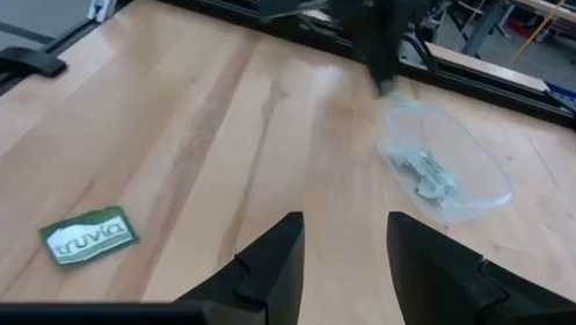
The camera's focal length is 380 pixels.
1. Guess how far pixel <278, 23> is from the lens.
approximately 54.9 cm
2. Say whether pixel <135, 101> sits closer to the lens than pixel <230, 243> does.
no
3. Can you tell how far pixel <107, 134> is from the camera?
approximately 33.5 cm
4. Calculate the distance from pixel <283, 177> to pixel <135, 101>.
approximately 16.4 cm
5. what is distance of pixel <230, 66> to the camera
approximately 46.5 cm
6. Pixel <283, 177> and pixel <524, 183>: which one is nearer to the camera?
pixel <283, 177>
7. Calculate the distance from pixel <230, 66> to pixel <524, 183>.
approximately 38.8 cm
8. how far is pixel <278, 23> from pixel <107, 134> in real life
approximately 31.4 cm
